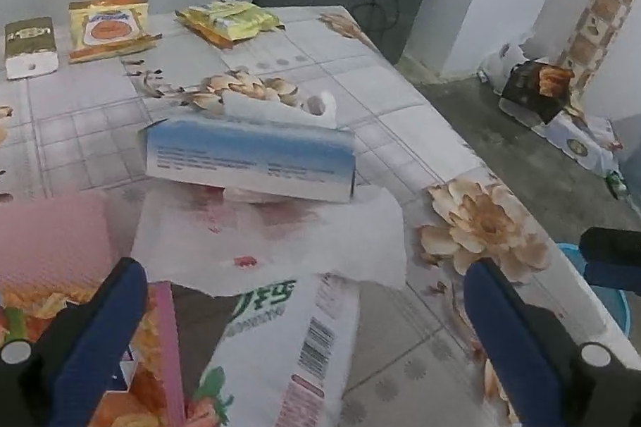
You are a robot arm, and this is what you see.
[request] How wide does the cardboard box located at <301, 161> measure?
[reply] About 4.3 cm.
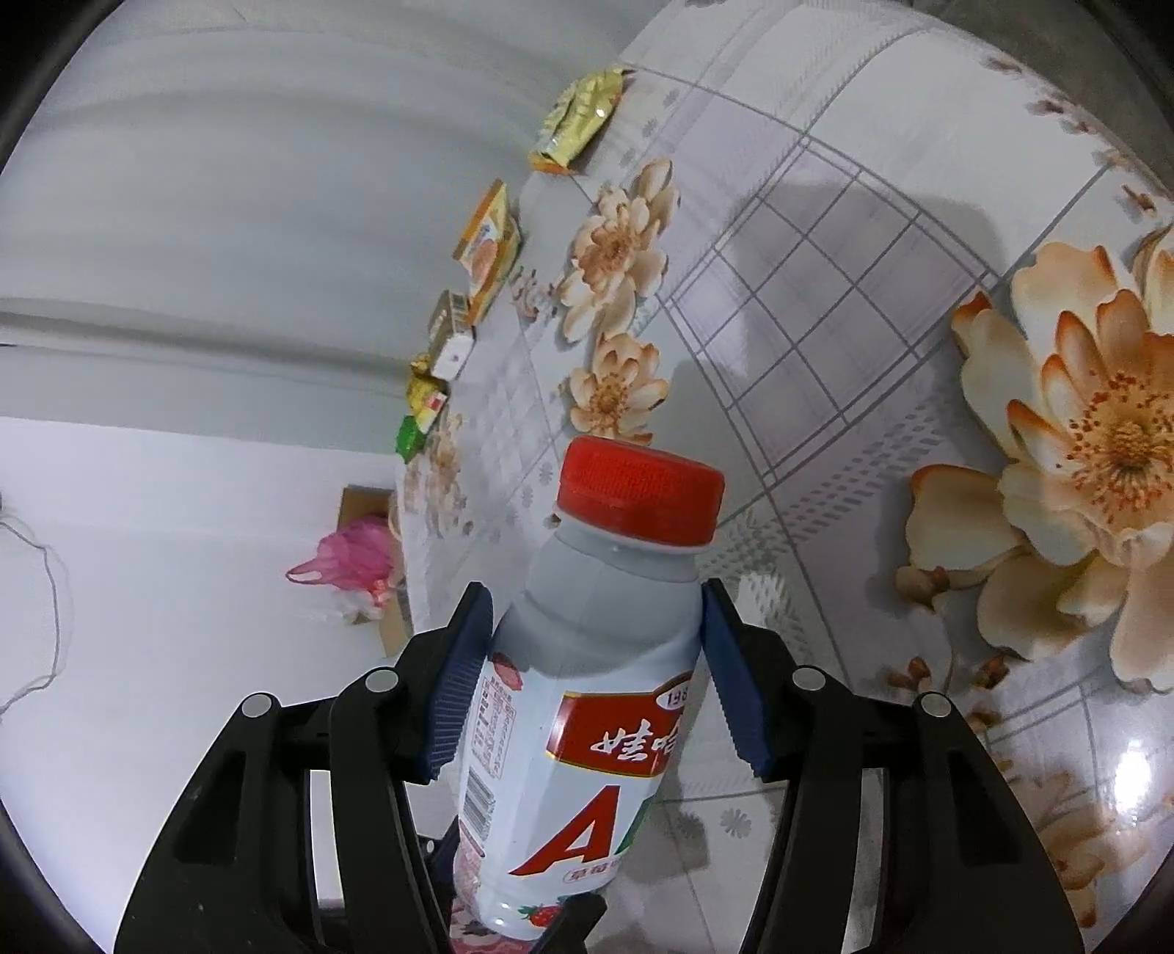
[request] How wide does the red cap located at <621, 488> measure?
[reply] About 2.0 cm.
